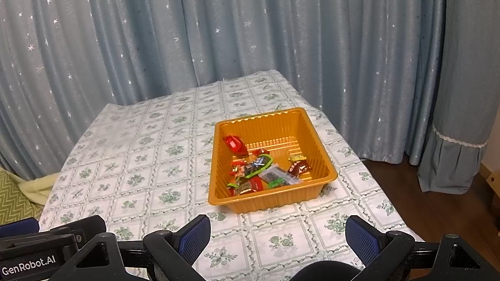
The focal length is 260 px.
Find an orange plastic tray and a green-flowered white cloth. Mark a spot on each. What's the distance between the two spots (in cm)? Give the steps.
Orange plastic tray: pixel (314, 139), depth ≈ 50.6 cm
Green-flowered white cloth: pixel (146, 159), depth ≈ 63.0 cm
Offset in the image plane ≈ 41.8 cm
Depth offset = 63.0 - 50.6 = 12.4 cm
Straight-line distance = √(offset in the image plane² + depth offset²) = √(41.8² + 12.4²) = 43.6 cm
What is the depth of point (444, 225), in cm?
119.8
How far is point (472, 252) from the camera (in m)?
0.064
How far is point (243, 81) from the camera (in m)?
0.976
